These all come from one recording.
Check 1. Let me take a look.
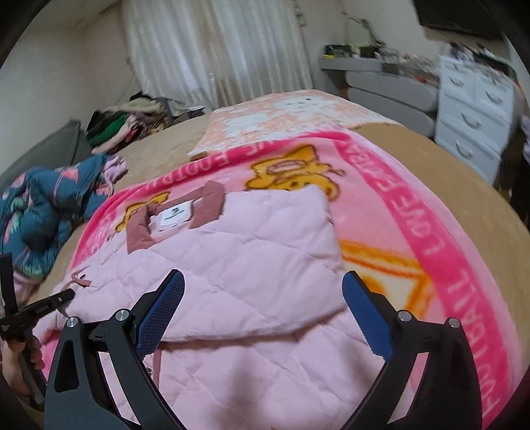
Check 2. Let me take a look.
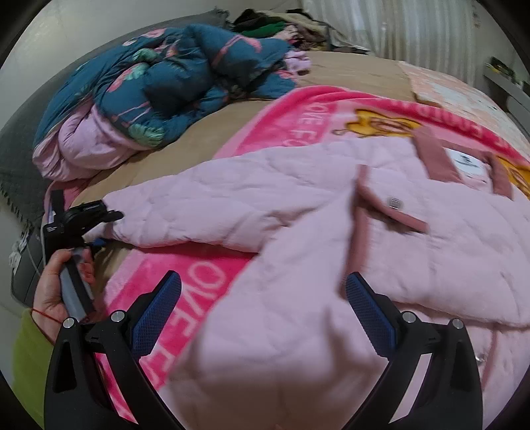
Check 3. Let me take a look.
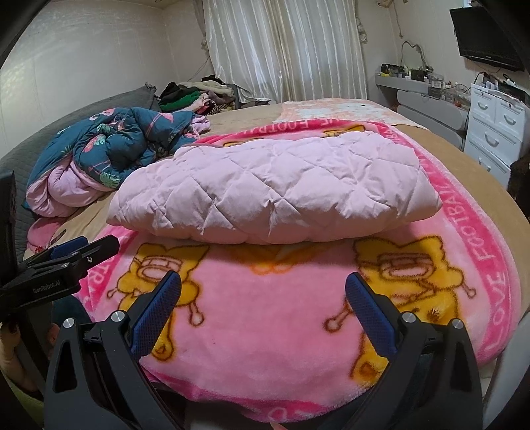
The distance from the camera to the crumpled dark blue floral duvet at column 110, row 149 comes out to 717 mm.
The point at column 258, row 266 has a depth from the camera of 273 mm.
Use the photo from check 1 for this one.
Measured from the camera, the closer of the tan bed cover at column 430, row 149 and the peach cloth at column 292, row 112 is the tan bed cover.
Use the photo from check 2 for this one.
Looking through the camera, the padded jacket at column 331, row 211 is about 206 mm away.
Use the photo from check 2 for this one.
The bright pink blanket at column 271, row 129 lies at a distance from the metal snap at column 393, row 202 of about 310 mm.
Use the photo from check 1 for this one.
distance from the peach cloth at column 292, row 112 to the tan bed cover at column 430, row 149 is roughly 618 mm
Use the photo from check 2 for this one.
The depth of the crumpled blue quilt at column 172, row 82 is 455 mm.
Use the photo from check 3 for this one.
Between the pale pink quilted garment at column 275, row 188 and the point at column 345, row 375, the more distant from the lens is the pale pink quilted garment at column 275, row 188.
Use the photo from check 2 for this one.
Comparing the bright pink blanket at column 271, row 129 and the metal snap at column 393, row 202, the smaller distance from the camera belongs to the metal snap.
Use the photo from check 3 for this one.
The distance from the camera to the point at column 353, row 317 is 188 mm.
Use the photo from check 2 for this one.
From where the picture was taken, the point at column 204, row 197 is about 254 mm away.
